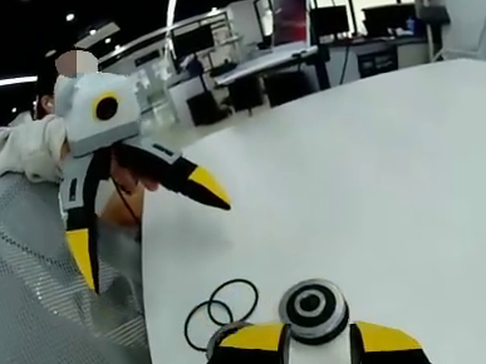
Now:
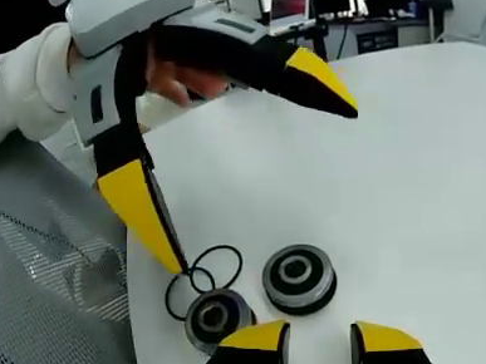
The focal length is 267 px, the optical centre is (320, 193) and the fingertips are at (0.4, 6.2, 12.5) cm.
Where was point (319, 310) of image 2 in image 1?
[333, 339]
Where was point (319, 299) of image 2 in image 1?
[333, 330]
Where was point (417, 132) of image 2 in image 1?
[417, 158]
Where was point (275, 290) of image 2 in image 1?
[292, 323]
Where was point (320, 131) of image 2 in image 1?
[324, 158]
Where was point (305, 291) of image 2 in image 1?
[320, 323]
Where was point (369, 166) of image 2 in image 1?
[372, 194]
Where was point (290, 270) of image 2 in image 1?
[305, 304]
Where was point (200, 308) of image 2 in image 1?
[221, 340]
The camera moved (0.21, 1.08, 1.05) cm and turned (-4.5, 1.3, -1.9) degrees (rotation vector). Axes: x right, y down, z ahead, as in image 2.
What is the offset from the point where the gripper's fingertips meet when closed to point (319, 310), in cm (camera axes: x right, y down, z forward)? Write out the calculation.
In image 1: (333, 339)
Lens distortion: too large to triangulate
Depth by eye ≈ 14.4 cm
Right of the camera ≈ -0.1 cm
Down from the camera ≈ 6.8 cm
Offset = (right, down, depth) − fingertips = (-0.1, 6.8, 14.4) − (0.4, 6.2, 12.5) = (-0.5, 0.6, 1.9) cm
Would closing now pinch that exact spot? no
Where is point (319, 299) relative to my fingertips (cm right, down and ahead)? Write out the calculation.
In image 1: (333, 330)
Lens distortion: too large to triangulate
Depth by eye ≈ 13.7 cm
Right of the camera ≈ -0.1 cm
Down from the camera ≈ 5.8 cm
Offset = (right, down, depth) − fingertips = (-0.1, 5.8, 13.7) − (0.4, 6.2, 12.5) = (-0.5, -0.4, 1.2) cm
Would closing now pinch that exact spot? maybe
